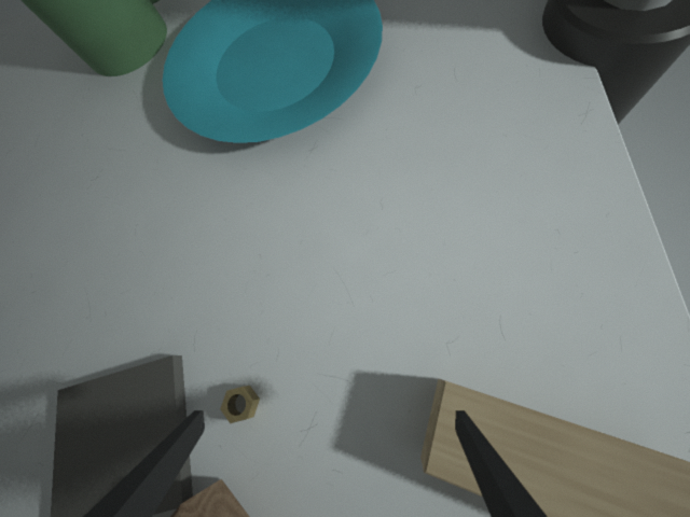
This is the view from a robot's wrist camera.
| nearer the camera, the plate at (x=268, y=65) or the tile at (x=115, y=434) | The tile |
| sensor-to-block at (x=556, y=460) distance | 12 centimetres |
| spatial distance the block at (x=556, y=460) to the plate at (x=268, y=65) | 29 centimetres |
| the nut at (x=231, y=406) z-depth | 17 centimetres |
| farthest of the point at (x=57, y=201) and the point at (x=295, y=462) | The point at (x=57, y=201) |
